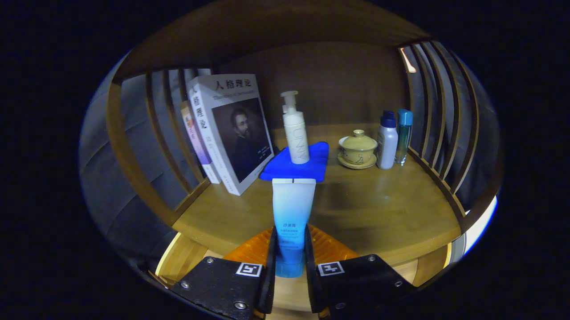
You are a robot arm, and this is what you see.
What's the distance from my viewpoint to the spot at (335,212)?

approx. 7.6 inches

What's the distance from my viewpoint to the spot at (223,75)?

approx. 7.3 inches

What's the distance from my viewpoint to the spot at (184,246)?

approx. 7.3 inches

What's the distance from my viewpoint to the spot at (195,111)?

approx. 7.2 inches

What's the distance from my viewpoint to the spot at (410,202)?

approx. 6.5 inches

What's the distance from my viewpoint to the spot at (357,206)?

approx. 7.7 inches

